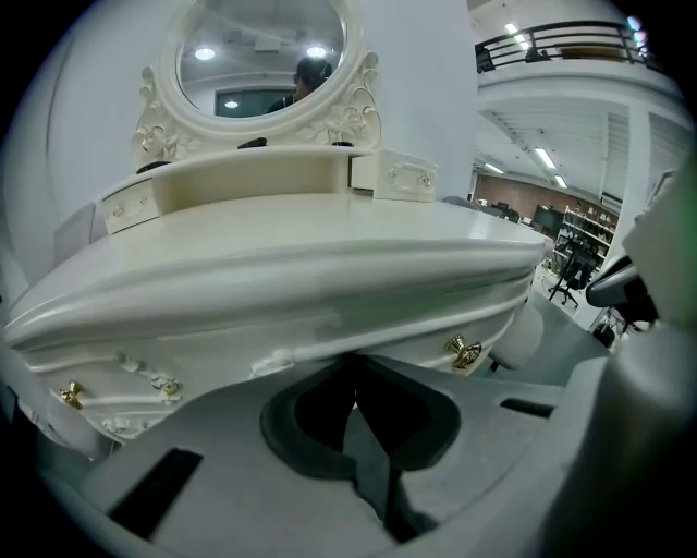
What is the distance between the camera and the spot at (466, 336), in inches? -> Approx. 5.2 inches
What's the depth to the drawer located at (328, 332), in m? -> Approx. 0.091 metres
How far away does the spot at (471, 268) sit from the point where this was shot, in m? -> Approx. 0.094 metres
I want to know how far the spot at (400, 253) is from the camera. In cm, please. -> Approx. 8.1 centimetres
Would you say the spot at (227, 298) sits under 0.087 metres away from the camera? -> Yep
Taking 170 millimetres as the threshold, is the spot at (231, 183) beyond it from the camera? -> Yep
